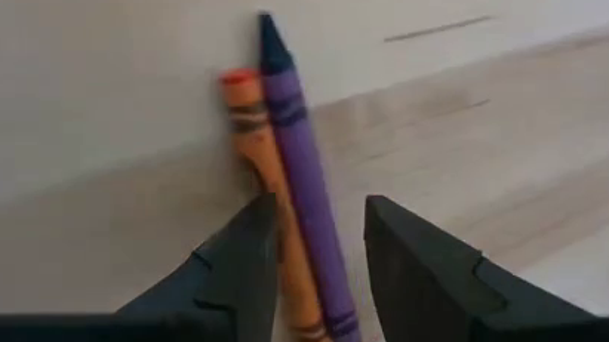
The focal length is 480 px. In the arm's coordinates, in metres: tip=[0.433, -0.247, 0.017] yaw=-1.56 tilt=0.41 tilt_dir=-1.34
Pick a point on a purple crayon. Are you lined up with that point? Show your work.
Purple crayon: at (304, 165)
Going straight down, the gripper lands at: (308, 202)
Gap right in the image ≈ -0.001 m
Gap up in the image ≈ 0.010 m
Image right, in the arm's axes = (cos(yaw), sin(yaw)) = (cos(-1.56), sin(-1.56)) = (0.011, -1.000)
Image up, in the arm's axes = (-sin(yaw), cos(yaw)) = (1.000, 0.011)
Move = gap right × image right + gap up × image up = -0.001 × (0.011, -1.000) + 0.010 × (1.000, 0.011) = (0.010, 0.001) m
Goal = tip + move = (0.433, -0.247) + (0.010, 0.001) = (0.443, -0.246) m
Length of the move = √(0.010² + 0.001²) = 0.010 m
Lined up (within 0.02 m)? 0.010 < 0.02, so yes
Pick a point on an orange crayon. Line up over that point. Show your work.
Orange crayon: at (270, 165)
Going straight down, the gripper lands at: (308, 202)
Gap right in the image ≈ -0.010 m
Gap up in the image ≈ 0.010 m
Image right, in the arm's axes = (cos(yaw), sin(yaw)) = (cos(-1.56), sin(-1.56)) = (0.011, -1.000)
Image up, in the arm's axes = (-sin(yaw), cos(yaw)) = (1.000, 0.011)
Move = gap right × image right + gap up × image up = -0.010 × (0.011, -1.000) + 0.010 × (1.000, 0.011) = (0.010, 0.010) m
Goal = tip + move = (0.433, -0.247) + (0.010, 0.010) = (0.443, -0.237) m
Length of the move = √(0.010² + 0.010²) = 0.014 m
Already lined up (within 0.02 m)? 0.014 < 0.02, so yes
